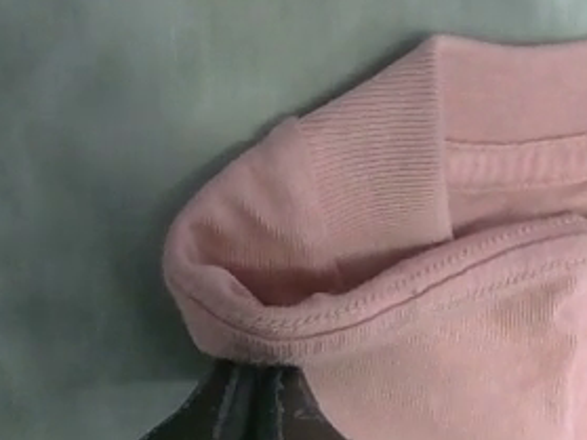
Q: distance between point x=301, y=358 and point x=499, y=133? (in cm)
5.7 centimetres

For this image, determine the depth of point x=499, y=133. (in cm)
15.8 centimetres

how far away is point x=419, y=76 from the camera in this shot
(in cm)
14.2 centimetres

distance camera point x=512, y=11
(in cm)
14.7 centimetres

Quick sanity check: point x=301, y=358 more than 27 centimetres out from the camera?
No

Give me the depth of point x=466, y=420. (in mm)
183 millimetres

